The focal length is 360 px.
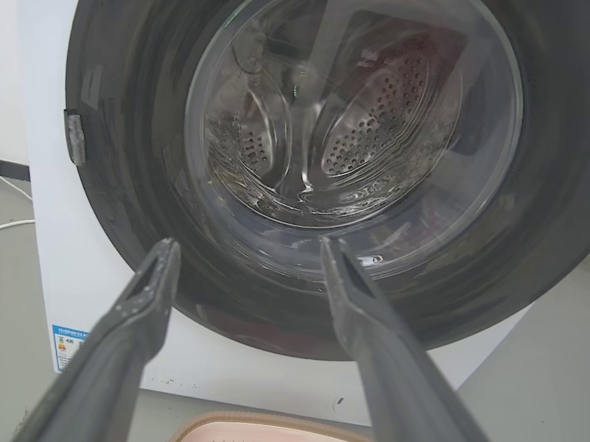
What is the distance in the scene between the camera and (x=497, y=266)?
15.23 inches

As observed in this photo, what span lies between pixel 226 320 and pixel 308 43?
1.018ft

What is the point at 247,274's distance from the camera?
1.367 feet

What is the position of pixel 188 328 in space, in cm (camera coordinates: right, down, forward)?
(-14.6, 14.8, 48.5)

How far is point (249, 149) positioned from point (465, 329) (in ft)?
1.03

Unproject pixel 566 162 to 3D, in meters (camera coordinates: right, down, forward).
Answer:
(0.236, -0.051, 0.332)

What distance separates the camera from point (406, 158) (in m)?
0.42

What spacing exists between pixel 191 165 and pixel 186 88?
0.08m

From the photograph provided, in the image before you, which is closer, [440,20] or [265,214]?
[440,20]

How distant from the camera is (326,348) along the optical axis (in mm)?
446

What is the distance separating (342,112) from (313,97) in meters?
0.04

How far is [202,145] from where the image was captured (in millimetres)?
371

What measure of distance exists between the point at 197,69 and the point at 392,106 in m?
0.20

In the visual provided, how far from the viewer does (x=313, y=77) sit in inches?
14.71

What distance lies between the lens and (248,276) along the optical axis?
0.42 meters

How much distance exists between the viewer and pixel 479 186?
0.37 metres

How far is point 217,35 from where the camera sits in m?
0.31

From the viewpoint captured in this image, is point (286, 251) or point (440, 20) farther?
point (286, 251)

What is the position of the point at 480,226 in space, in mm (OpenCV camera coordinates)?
(184, 5, 377)

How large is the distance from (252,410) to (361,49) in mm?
568

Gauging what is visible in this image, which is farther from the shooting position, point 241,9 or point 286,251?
point 286,251
